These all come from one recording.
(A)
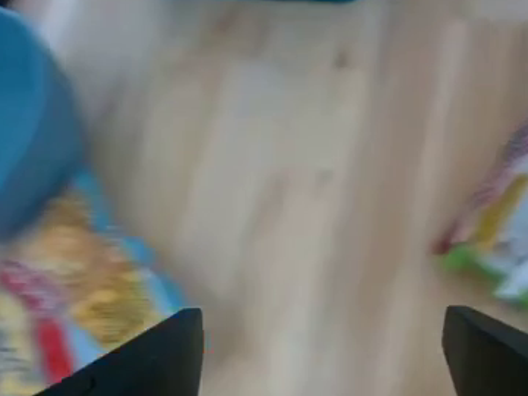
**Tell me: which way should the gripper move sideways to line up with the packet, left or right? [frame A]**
left

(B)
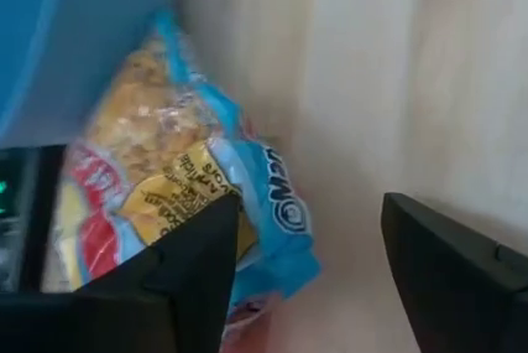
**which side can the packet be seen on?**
left

